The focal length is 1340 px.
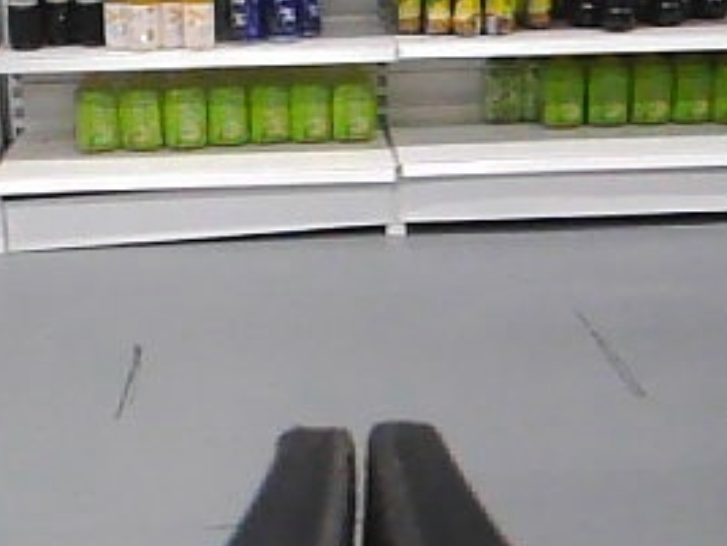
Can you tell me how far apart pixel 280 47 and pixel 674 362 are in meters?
1.135

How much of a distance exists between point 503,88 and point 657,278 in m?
0.713

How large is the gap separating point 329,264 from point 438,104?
66.9cm

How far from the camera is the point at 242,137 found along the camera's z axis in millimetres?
3110

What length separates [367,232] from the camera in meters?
3.030

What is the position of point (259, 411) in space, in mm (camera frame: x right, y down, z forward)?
(-173, 228, 2229)

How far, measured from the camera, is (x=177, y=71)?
305.6 centimetres

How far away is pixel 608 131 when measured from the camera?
125.88 inches

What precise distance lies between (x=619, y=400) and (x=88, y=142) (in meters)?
1.440

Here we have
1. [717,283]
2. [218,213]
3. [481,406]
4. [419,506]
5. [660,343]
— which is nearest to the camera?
[419,506]

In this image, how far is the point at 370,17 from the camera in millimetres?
3240

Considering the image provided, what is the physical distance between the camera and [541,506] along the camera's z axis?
1949mm

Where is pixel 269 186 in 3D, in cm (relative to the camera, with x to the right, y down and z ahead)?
(-20.7, -19.1, 294.2)

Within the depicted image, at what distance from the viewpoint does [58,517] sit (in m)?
1.937

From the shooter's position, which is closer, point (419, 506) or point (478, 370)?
point (419, 506)

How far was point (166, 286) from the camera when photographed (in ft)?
9.039

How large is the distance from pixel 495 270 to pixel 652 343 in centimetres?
45.1

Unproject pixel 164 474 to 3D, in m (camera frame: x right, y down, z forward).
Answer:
(-0.301, 0.302, 2.047)

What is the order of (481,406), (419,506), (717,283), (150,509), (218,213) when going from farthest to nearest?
(218,213), (717,283), (481,406), (150,509), (419,506)

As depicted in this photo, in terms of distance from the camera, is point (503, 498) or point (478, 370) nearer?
point (503, 498)

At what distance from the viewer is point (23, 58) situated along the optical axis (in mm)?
2898

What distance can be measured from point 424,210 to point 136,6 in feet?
2.537
